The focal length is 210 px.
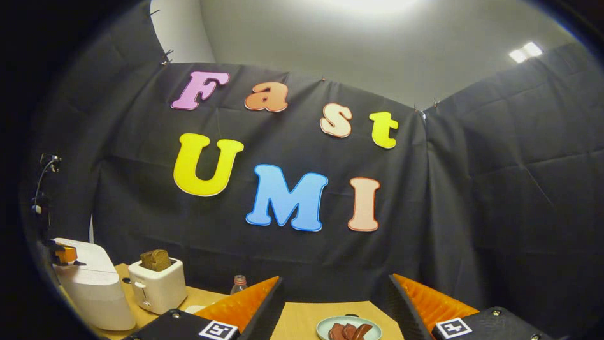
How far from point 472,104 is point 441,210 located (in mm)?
742

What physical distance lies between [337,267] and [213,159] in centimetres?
80.4

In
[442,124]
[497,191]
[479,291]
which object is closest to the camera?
[479,291]

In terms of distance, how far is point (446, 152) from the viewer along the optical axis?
93.3 cm

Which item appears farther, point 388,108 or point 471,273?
point 388,108

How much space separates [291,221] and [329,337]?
566mm

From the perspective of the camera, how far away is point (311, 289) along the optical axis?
771 mm

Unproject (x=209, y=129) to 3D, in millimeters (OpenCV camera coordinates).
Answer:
(-468, -239, 932)

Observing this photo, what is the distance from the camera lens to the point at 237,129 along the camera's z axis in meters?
0.960

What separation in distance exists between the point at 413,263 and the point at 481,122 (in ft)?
3.028

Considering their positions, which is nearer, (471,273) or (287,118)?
(471,273)

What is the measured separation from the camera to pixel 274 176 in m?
0.921

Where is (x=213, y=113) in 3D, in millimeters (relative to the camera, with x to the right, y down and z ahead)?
(-465, -337, 959)

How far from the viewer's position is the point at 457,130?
896mm

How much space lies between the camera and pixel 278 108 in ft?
3.392

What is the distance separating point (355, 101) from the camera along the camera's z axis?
1151 millimetres

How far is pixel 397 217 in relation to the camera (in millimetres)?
923
